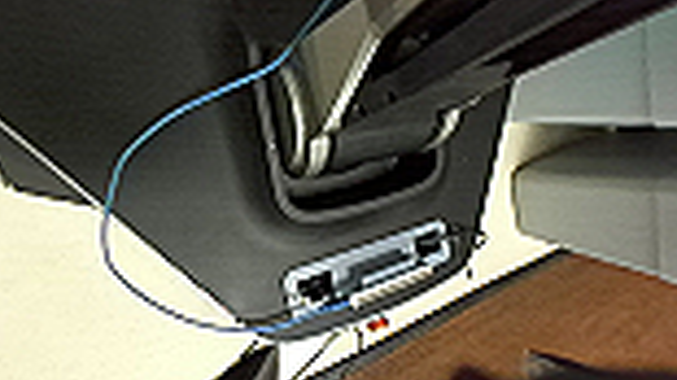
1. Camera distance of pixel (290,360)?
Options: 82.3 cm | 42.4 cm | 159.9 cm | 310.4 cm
82.3 cm
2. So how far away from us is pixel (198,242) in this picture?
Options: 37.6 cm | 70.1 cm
37.6 cm
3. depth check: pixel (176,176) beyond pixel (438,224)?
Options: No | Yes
No
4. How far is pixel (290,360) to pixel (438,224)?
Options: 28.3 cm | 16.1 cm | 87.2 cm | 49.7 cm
49.7 cm
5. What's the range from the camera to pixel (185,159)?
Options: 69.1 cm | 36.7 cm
36.7 cm
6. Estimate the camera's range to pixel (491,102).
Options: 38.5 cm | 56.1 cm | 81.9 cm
56.1 cm
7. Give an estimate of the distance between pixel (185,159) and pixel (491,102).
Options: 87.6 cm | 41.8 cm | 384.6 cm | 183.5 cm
41.8 cm
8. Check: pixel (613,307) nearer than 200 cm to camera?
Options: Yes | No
Yes
